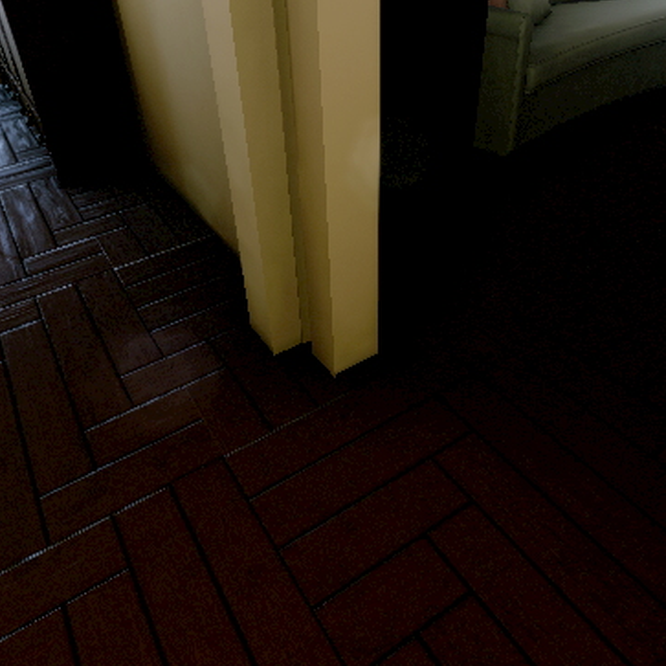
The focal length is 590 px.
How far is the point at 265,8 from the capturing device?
1159 millimetres

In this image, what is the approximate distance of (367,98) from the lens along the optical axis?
1226 millimetres

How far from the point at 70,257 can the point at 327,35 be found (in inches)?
60.9

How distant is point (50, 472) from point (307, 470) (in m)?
0.65

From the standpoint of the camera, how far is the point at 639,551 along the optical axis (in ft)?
4.38

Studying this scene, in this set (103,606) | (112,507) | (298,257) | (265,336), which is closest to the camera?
(103,606)

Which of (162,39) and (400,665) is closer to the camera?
(400,665)

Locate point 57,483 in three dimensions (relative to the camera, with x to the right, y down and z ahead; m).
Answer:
(-0.68, 0.36, 1.47)

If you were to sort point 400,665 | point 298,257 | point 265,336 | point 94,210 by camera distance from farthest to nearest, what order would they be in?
point 94,210
point 265,336
point 298,257
point 400,665

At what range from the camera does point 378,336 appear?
1.83m

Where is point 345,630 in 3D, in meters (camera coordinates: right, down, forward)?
(0.02, 0.56, 1.23)

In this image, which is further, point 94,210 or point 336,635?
point 94,210

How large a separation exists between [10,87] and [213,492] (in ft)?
9.91

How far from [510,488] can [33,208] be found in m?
2.26

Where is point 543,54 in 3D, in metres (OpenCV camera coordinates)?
(0.89, -1.19, 2.40)

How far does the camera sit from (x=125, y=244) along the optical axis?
7.44 feet

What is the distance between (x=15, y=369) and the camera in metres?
1.77

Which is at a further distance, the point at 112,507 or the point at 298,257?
the point at 298,257

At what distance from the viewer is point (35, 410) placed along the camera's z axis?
1649 mm

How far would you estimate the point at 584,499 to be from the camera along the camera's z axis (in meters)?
1.42

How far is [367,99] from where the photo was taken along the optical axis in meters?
1.23

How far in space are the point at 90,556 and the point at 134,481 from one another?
19cm

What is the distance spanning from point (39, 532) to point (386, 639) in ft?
2.61
